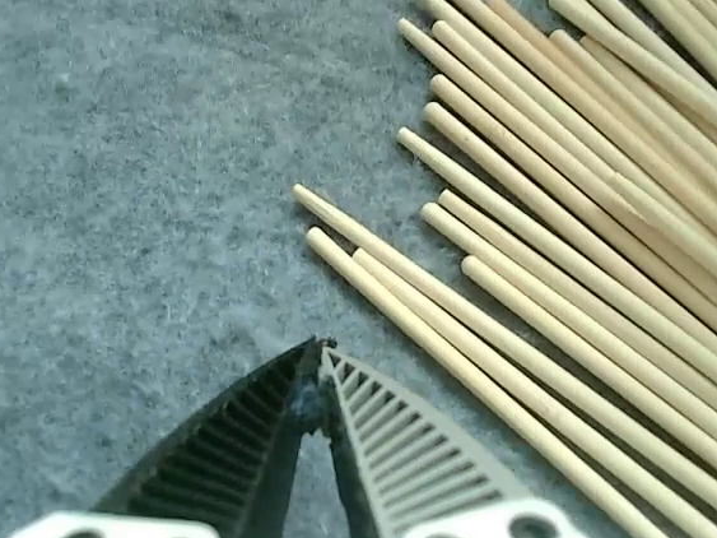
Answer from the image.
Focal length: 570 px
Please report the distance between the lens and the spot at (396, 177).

approximately 0.17 meters

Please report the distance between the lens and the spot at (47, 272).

approximately 0.17 meters

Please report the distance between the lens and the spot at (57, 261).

approximately 0.17 meters

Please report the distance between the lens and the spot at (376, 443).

approximately 0.10 meters

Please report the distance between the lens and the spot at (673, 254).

approximately 0.16 meters

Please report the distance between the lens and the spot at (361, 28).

approximately 0.19 meters

